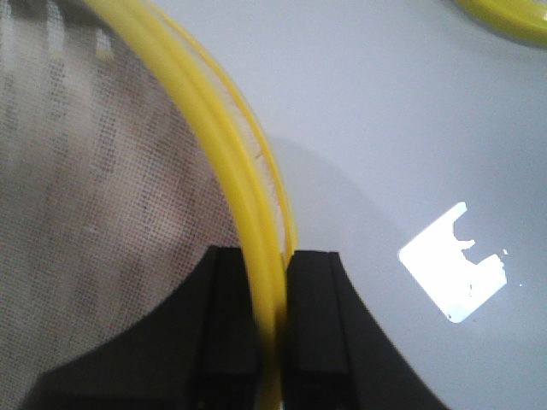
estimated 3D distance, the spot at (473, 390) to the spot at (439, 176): 13.3cm
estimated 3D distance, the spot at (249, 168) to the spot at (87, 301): 10.5cm
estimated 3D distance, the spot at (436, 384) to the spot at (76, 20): 26.9cm
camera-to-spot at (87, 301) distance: 15.8cm
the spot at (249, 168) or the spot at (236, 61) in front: the spot at (249, 168)
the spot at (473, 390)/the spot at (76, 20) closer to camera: the spot at (76, 20)
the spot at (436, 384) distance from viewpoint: 25.9cm
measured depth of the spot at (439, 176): 27.2cm
